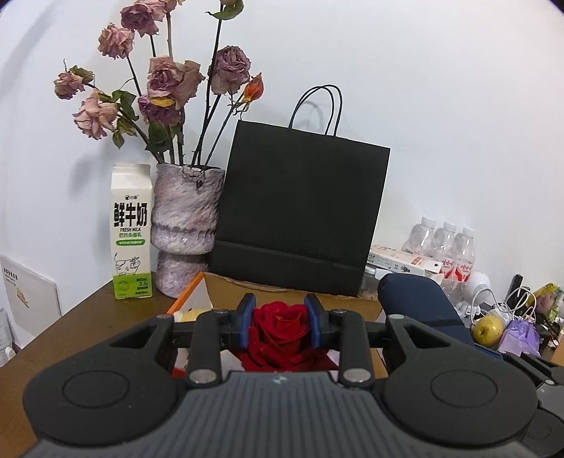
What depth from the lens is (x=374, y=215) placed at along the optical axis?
1.315ft

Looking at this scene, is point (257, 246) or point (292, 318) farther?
point (257, 246)

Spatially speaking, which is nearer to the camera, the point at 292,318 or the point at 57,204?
the point at 292,318

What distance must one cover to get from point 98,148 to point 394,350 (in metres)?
0.697

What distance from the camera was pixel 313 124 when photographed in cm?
49.0

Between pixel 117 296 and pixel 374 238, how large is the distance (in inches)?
20.62

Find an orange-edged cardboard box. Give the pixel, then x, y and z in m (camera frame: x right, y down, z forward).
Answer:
(226,292), at (-0.093, 0.099, 0.434)

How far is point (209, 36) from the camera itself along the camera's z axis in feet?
1.462

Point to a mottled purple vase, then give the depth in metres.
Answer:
[185,226], 0.410 metres

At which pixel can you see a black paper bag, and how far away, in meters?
[300, 215], 0.417 meters

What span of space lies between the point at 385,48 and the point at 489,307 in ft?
2.212

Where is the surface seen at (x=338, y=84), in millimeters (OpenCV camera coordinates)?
(120, -310, 468)

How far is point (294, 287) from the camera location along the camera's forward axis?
17.24 inches

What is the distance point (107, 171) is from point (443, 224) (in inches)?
31.43

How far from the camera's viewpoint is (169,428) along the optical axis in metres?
0.039

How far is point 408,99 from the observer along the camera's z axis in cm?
46.5

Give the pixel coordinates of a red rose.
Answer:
(280, 326)

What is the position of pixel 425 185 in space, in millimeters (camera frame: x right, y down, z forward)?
(318, -108, 506)

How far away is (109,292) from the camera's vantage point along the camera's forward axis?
1.342 ft

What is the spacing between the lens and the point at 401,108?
47.1cm

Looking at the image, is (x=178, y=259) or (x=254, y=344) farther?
(x=178, y=259)

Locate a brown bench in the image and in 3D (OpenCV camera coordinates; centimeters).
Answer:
(71, 324), at (-32.3, 13.8, 29.1)
